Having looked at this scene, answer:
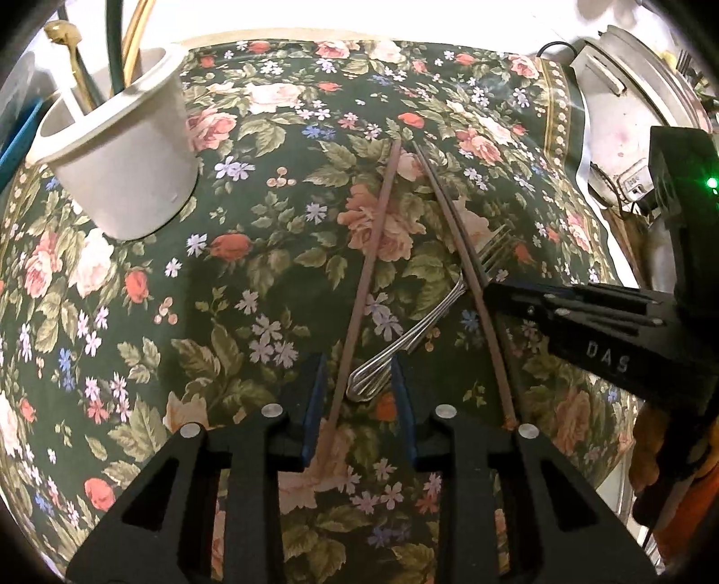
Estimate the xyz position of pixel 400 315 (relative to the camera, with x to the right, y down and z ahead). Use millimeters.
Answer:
(22, 14, 154)

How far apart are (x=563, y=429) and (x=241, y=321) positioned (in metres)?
0.241

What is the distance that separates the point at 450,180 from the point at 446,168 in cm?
1.3

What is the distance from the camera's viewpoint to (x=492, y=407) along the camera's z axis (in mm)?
148

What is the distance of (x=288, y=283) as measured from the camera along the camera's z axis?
14.4 centimetres

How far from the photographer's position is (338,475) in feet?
0.379

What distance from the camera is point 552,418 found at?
154mm

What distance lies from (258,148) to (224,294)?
109 millimetres

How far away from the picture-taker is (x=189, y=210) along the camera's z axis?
14.2 centimetres

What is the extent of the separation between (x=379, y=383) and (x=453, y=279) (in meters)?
0.082

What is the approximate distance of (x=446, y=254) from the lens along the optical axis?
0.579 ft

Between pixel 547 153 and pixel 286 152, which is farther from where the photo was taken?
pixel 547 153

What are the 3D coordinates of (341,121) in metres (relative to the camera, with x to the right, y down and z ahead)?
(-0.015, -0.140, 0.199)

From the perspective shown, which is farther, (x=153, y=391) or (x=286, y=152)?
(x=286, y=152)

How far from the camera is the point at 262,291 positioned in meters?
0.138

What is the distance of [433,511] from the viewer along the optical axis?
11.7 cm

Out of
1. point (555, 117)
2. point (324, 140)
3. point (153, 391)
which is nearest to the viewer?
point (153, 391)

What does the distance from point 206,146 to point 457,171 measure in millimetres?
198

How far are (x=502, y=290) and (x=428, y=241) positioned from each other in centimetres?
5.8

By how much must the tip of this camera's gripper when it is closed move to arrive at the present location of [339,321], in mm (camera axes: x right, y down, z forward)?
(-11, -18, 13)

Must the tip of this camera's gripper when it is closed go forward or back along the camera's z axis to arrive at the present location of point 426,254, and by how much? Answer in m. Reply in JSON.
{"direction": "forward", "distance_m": 0.042}

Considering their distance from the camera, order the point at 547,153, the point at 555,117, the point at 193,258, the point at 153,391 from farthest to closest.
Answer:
the point at 547,153 → the point at 555,117 → the point at 193,258 → the point at 153,391

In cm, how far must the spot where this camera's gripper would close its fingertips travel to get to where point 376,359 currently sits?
1.4

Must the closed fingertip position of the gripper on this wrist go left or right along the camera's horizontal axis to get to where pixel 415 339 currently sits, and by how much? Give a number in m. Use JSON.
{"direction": "right", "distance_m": 0.031}

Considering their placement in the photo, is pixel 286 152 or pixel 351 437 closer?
pixel 351 437

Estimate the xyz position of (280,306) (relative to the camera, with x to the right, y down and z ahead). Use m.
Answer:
(-0.041, 0.009, 0.138)

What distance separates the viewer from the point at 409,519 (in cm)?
11.3
